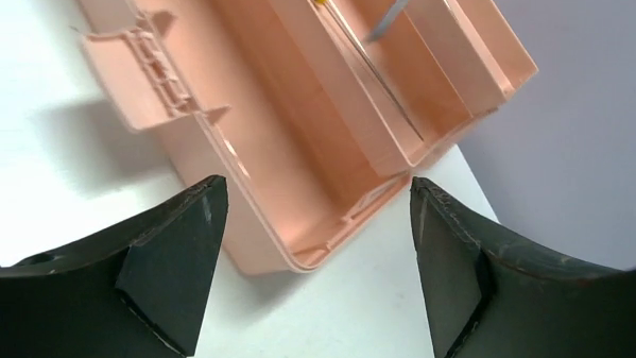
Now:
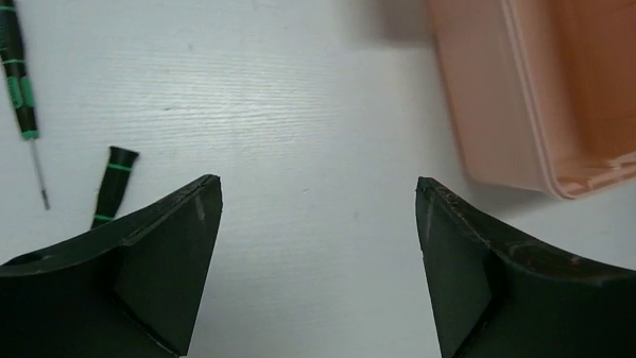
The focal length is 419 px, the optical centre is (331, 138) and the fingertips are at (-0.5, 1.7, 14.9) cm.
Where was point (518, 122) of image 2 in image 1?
[253, 220]
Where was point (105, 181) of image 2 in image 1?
out of view
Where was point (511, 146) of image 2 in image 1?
[257, 240]
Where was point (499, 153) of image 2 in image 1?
[252, 248]
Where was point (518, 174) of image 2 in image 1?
[272, 260]
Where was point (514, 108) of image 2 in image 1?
[246, 210]
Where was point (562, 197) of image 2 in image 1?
[305, 270]
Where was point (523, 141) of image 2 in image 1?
[262, 235]
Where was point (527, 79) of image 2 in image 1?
[244, 185]
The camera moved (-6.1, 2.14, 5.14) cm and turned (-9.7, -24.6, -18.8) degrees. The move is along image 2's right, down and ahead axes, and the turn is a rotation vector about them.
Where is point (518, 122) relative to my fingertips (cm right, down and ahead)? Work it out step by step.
Match in image 1: (253, 220)
Lens distortion: small
With the camera's turn undone = (253, 220) rotated by (9.7, 24.6, 18.8) degrees = (422, 149)
Disparity in x = 422 - 518 = -96 px
Pixels from centre = 422 - 331 = 91 px
Depth = (focal length · move right - pixels from centre · move ahead) / disparity = (419 · (-6.1) - 91 · 5.14) / (-96) = (-2555.9 - 467.74) / (-96) = -3023.64 / (-96) = 31.5 cm
Right of the camera = (x - centre x) · depth / focal length = (518 - 331) · 31.5 / 419 = 14.1 cm
Down from the camera = (y - centre y) · depth / focal length = (122 - 138) · 31.5 / 419 = -1.2 cm
From the fingertips = (right, down, depth) - fingertips = (14.1, -1.2, 31.5) - (-0.5, 1.7, 14.9) = (14.6, -2.9, 16.6) cm
Between the fingers? no
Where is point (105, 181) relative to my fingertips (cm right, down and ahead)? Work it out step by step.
Match in image 1: out of view, so can't triangulate
Depth by eye ≈ 28.0 cm
Right of the camera ≈ -15.3 cm
Down from the camera ≈ 2.9 cm
From the fingertips = (right, down, depth) - fingertips = (-15.3, 2.9, 28.0) - (-0.5, 1.7, 14.9) = (-14.8, 1.2, 13.1) cm
Between the fingers? no
